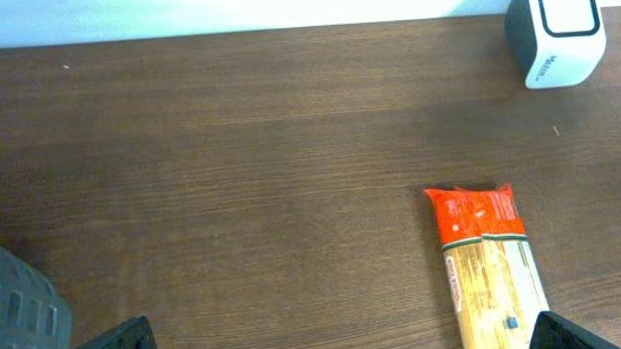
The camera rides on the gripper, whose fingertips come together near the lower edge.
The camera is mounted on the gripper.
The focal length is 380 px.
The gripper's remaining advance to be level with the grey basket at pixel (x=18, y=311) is 12.7 centimetres.
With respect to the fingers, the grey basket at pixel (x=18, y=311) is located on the left.
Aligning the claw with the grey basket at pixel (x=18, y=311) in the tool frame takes 22.3 centimetres left and 11.0 centimetres down.
